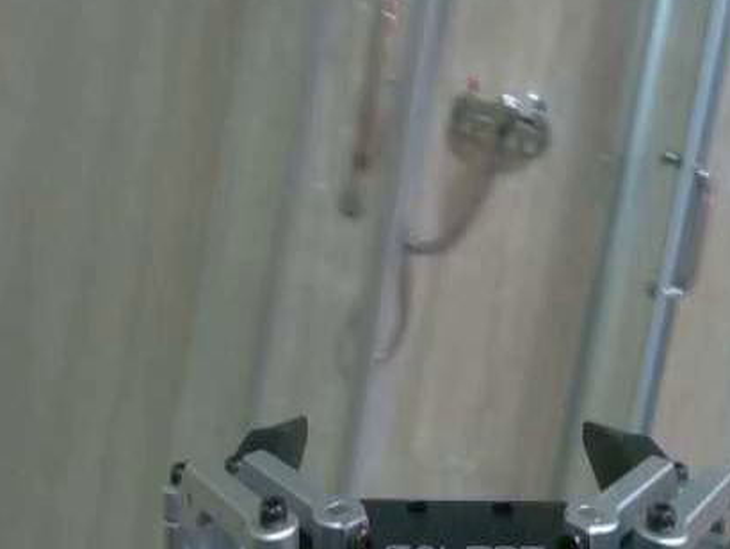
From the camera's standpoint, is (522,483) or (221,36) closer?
(221,36)

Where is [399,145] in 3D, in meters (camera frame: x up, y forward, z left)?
(0.199, 1.196, -0.073)

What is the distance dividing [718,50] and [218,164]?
84.5 centimetres

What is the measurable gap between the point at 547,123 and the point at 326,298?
1.727ft

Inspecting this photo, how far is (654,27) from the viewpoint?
3.656 feet

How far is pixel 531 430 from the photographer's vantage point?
118.5 centimetres

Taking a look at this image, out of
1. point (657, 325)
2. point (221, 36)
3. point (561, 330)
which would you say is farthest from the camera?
point (561, 330)

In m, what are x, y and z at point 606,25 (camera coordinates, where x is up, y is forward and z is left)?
(0.381, 1.145, -0.493)

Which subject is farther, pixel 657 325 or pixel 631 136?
pixel 631 136

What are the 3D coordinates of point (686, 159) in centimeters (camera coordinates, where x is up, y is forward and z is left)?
(12.1, 78.1, -45.1)

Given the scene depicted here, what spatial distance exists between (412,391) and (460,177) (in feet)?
1.12

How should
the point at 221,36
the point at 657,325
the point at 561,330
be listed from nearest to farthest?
1. the point at 657,325
2. the point at 221,36
3. the point at 561,330

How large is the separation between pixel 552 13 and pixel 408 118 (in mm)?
338

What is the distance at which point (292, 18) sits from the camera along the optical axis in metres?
1.21

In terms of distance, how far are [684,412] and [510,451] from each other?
35.6cm

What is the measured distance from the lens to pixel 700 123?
0.77 metres

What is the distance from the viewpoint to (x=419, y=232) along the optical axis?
119.8cm

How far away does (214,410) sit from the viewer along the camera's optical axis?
123.5cm

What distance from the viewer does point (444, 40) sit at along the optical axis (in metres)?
1.18

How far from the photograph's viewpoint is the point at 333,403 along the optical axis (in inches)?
47.86

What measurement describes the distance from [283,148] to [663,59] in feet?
2.53

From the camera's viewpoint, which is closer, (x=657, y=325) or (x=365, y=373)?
(x=657, y=325)

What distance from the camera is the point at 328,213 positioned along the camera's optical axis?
1.21m
